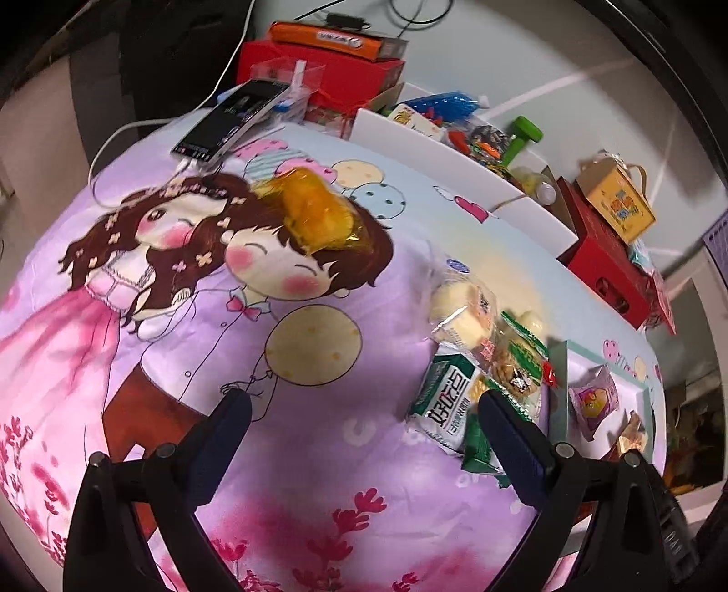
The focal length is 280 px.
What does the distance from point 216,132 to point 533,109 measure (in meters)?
0.65

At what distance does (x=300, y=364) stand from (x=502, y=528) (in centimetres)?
22.0

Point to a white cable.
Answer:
(229,63)

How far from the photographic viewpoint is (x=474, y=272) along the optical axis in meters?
0.28

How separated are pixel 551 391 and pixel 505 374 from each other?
105mm

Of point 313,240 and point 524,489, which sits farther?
point 313,240

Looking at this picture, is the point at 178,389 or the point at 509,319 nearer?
the point at 178,389

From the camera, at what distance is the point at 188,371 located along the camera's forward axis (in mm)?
161

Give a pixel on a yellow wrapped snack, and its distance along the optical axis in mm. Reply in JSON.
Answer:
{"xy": [319, 219], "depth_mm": 207}

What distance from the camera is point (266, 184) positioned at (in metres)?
0.22

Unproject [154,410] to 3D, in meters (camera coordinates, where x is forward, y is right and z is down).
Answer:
(0.141, -0.140, 0.066)

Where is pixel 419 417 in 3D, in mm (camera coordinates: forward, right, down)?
(171, 37, 68)

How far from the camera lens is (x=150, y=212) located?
0.20 meters

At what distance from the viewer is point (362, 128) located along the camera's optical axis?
351 millimetres

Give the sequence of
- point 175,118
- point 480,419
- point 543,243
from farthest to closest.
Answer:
1. point 543,243
2. point 175,118
3. point 480,419

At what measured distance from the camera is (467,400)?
0.606ft

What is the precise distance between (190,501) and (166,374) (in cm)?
13.4

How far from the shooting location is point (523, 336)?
210 millimetres

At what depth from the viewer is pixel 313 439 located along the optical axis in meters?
0.17
